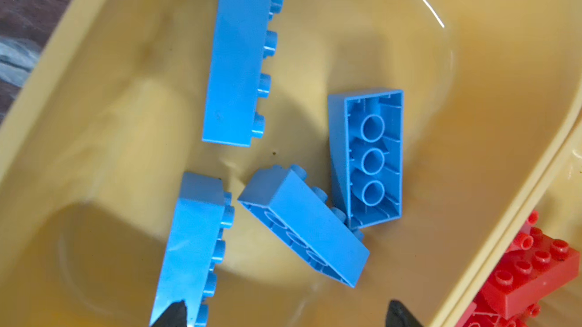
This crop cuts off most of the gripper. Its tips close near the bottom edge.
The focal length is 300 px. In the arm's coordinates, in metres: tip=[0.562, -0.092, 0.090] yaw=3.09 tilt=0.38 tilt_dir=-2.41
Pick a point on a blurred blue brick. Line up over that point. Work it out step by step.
Blurred blue brick: pixel (190, 249)
Where the gripper would land: (245, 223)
Gap right in the picture ≈ -0.027 m
Gap up in the picture ≈ 0.006 m, ignoring height (the point only appears below the landing spot because of the viewpoint)
Picture right, in the arm's axes = (cos(yaw), sin(yaw)) = (cos(3.09), sin(3.09)) = (-0.999, 0.052)
Picture up, in the arm's axes = (-sin(yaw), cos(yaw)) = (-0.052, -0.999)
Move = gap right · picture right + gap up · picture up = -0.027 · (-0.999, 0.052) + 0.006 · (-0.052, -0.999) = (0.027, -0.007) m
Target = tip + move = (0.562, -0.092) + (0.027, -0.007) = (0.589, -0.099) m
Length of the move = √(0.027² + (-0.007)²) = 0.028 m
Already lined up (within 0.02 m)? 0.028 ≥ 0.02, so no
